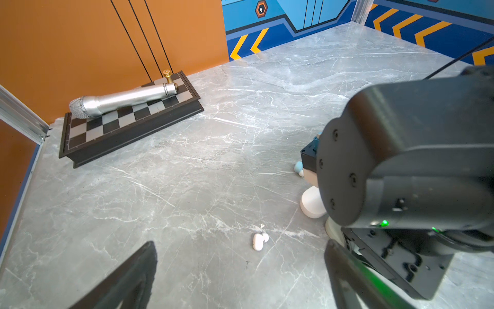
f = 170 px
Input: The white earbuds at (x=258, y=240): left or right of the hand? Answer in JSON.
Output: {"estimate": "right"}
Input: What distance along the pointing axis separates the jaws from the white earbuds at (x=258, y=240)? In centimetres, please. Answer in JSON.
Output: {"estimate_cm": 10.9}
